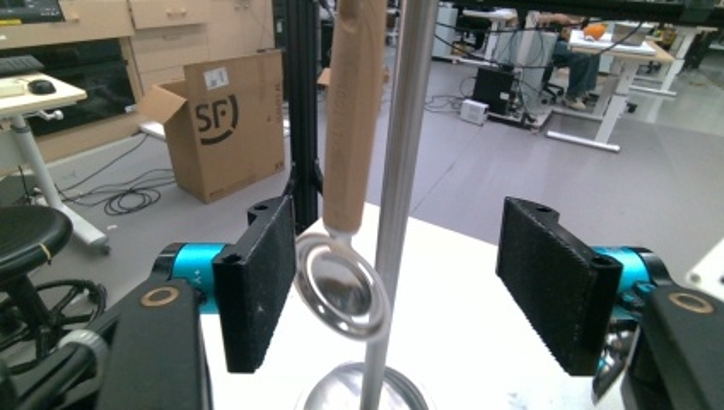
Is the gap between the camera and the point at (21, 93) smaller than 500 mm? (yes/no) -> no
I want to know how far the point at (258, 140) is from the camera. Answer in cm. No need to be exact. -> 194 cm
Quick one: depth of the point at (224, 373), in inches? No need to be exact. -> 16 in
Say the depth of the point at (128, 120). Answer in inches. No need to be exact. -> 97 in
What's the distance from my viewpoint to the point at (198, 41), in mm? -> 2654 mm
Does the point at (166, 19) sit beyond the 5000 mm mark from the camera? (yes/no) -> no
